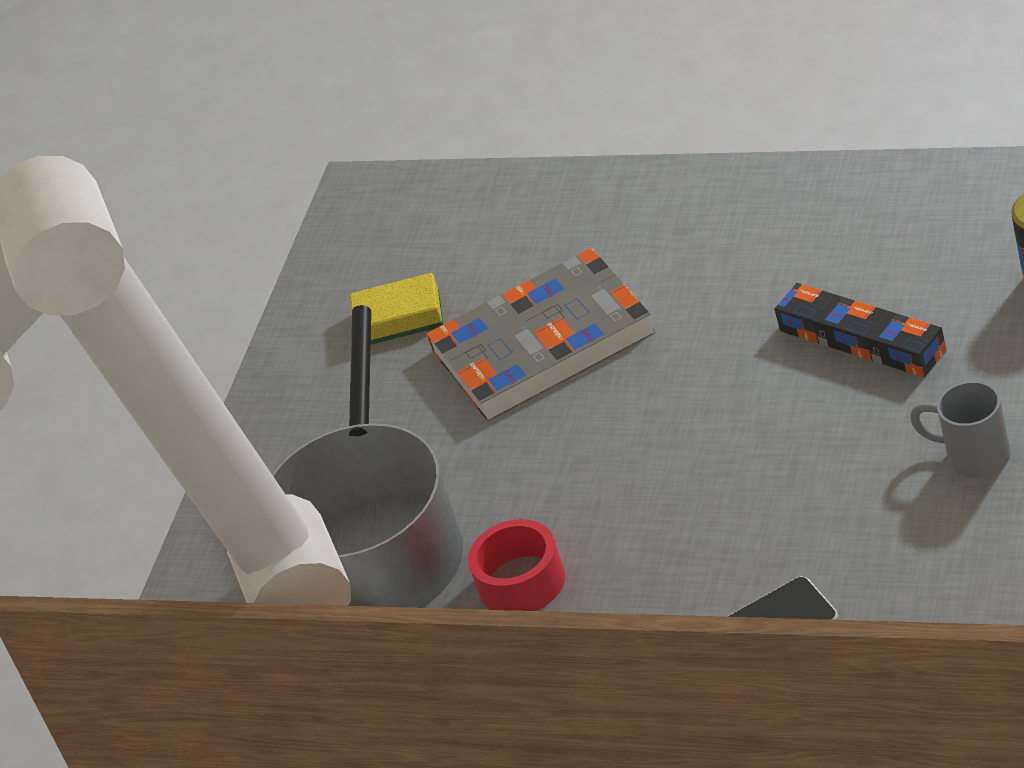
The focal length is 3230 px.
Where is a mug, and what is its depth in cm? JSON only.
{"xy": [969, 428], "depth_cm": 337.6}
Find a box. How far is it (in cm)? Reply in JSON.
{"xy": [861, 329], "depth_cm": 358.0}
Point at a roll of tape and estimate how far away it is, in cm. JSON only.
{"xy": [511, 547], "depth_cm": 349.5}
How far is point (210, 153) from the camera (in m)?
5.548
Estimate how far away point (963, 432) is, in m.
3.382
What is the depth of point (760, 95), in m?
5.295
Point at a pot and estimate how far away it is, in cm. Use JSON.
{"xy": [378, 498], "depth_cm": 362.0}
